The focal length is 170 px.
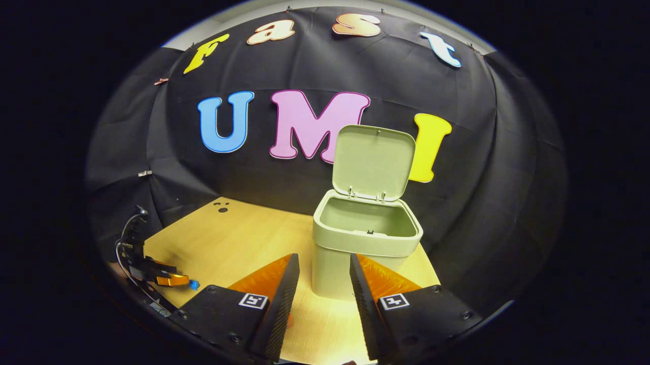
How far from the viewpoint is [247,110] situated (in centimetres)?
51.7

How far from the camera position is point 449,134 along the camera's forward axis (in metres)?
0.441

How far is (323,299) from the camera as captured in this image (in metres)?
0.328

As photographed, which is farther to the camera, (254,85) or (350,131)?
(254,85)

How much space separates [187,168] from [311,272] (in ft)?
2.935

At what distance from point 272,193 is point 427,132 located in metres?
0.690

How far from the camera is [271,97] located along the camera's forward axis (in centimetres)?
48.9

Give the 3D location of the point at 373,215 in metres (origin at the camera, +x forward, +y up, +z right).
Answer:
(0.430, -0.089, 0.131)

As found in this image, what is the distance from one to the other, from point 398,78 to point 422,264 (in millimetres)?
760

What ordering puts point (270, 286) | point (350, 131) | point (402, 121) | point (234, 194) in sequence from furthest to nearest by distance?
point (234, 194) > point (402, 121) > point (350, 131) > point (270, 286)

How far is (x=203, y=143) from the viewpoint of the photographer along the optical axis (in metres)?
0.581

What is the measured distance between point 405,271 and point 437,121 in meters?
0.600

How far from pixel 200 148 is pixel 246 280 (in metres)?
0.833

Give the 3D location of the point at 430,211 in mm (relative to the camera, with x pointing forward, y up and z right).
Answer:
(602, -122, 460)

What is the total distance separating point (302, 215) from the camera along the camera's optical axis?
2.519 feet

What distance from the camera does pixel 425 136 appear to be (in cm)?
46.1

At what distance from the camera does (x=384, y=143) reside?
0.347 m

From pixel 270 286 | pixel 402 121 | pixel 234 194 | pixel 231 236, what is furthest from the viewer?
pixel 234 194

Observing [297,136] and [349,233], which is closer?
[349,233]

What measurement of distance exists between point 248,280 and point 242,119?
645 millimetres

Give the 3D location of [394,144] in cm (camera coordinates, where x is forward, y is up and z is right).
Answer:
(34.2, 11.3, 15.9)

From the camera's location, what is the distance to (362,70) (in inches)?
16.02

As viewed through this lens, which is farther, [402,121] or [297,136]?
[297,136]
